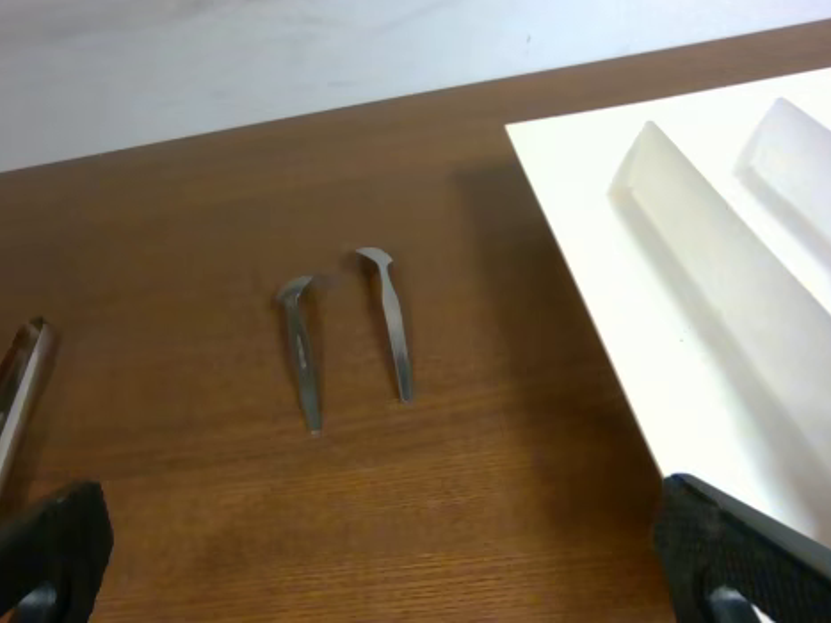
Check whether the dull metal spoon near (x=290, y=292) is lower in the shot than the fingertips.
No.
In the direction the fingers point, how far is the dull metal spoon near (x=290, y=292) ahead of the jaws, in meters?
0.268 m forward.
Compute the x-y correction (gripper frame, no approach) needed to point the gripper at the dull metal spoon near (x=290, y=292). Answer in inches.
Shift 2.4 in to the left and 3.4 in down.
